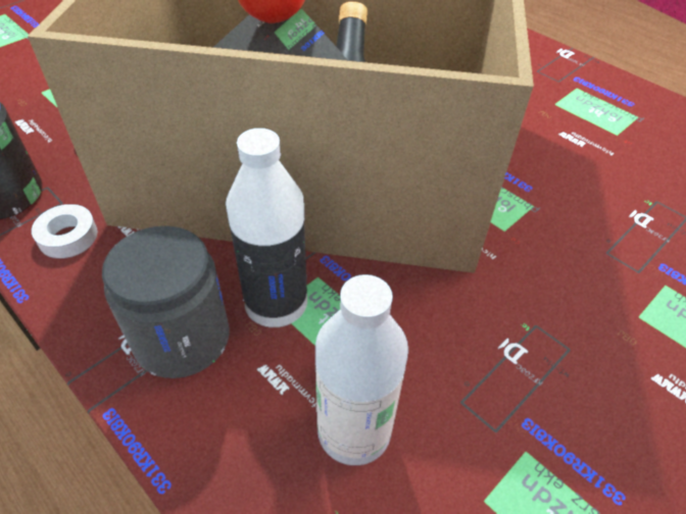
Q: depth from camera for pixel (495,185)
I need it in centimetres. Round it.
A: 50 cm.
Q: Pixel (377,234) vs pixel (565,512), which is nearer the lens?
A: Pixel (565,512).
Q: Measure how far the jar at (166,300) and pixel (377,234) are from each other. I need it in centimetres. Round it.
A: 23 cm.
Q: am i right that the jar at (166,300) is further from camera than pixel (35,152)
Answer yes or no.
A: No.
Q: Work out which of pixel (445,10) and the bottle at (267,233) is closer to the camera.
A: The bottle at (267,233).
